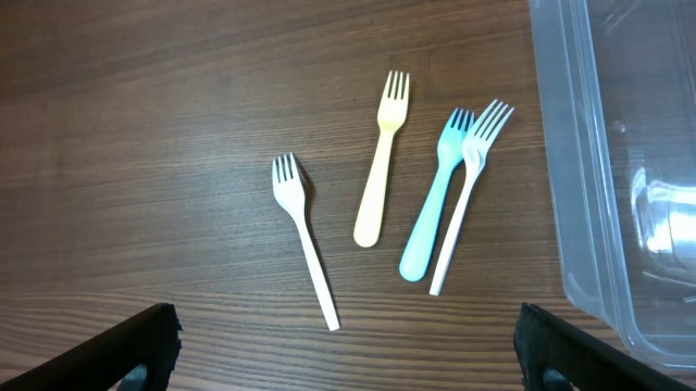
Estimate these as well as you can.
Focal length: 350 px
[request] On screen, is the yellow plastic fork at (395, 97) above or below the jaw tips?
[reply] Above
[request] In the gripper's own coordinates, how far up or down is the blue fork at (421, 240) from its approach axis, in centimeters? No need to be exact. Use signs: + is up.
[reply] -10
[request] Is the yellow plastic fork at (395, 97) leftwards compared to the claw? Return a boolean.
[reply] False
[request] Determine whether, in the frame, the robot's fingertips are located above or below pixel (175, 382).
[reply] Above
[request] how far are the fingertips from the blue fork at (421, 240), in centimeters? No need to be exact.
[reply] 22
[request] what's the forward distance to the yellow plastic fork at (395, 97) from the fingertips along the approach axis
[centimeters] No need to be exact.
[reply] 26
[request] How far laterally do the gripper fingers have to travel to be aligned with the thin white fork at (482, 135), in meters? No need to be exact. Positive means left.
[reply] -0.12
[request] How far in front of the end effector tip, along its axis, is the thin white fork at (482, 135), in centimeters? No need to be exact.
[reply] 22
